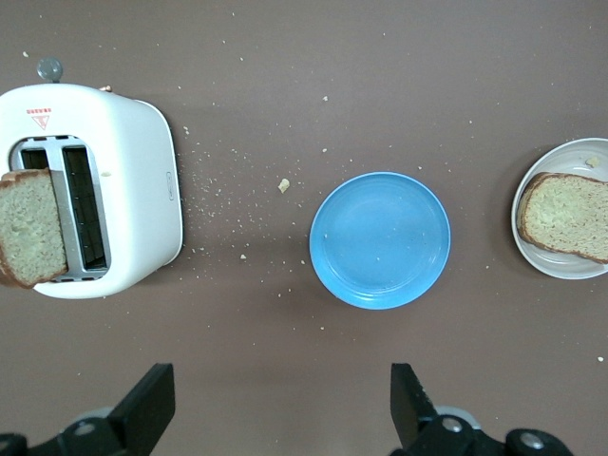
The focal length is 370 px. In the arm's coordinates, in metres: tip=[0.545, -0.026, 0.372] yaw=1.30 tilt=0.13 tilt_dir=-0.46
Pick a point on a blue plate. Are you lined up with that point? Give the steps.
Blue plate: at (381, 228)
Spot straight below the gripper: (306, 217)
Offset right in the picture ≈ 0.108 m
Offset up in the picture ≈ -0.015 m
Picture right, in the arm's axes = (cos(yaw), sin(yaw)) = (cos(1.30), sin(1.30)) = (0.267, 0.964)
Picture up, in the arm's axes = (-sin(yaw), cos(yaw)) = (-0.964, 0.267)
Move = offset right * picture right + offset up * picture up = 0.108 * (0.267, 0.964) + (-0.015) * (-0.964, 0.267) = (0.043, 0.100) m
Goal = tip + move = (0.545, -0.026) + (0.043, 0.100) = (0.588, 0.074) m
Length of the move = sqrt(0.043^2 + 0.100^2) = 0.109 m
Lined up (within 0.02 m)? 0.109 >= 0.02, so no
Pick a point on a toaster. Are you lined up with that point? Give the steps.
Toaster: at (104, 144)
Spot straight below the gripper: (306, 217)
Offset right in the picture ≈ -0.191 m
Offset up in the picture ≈ 0.106 m
Picture right, in the arm's axes = (cos(yaw), sin(yaw)) = (cos(1.30), sin(1.30)) = (0.267, 0.964)
Picture up, in the arm's axes = (-sin(yaw), cos(yaw)) = (-0.964, 0.267)
Move = offset right * picture right + offset up * picture up = -0.191 * (0.267, 0.964) + 0.106 * (-0.964, 0.267) = (-0.153, -0.156) m
Goal = tip + move = (0.545, -0.026) + (-0.153, -0.156) = (0.392, -0.182) m
Length of the move = sqrt((-0.153)^2 + (-0.156)^2) = 0.219 m
Lined up (within 0.02 m)? 0.219 >= 0.02, so no
